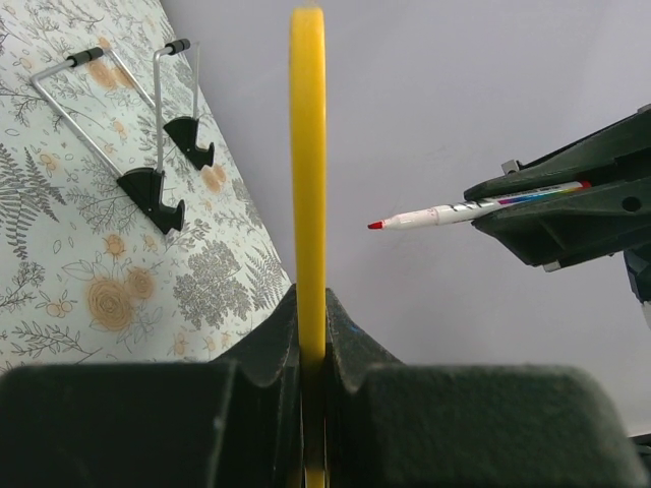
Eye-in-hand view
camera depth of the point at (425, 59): 24 inches.
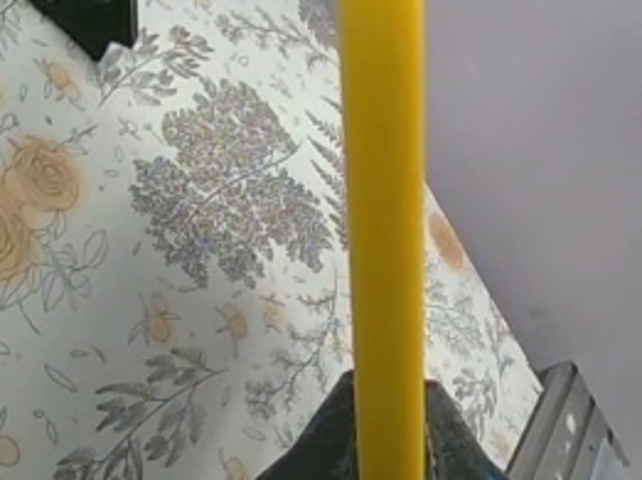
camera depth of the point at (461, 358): 22 inches.
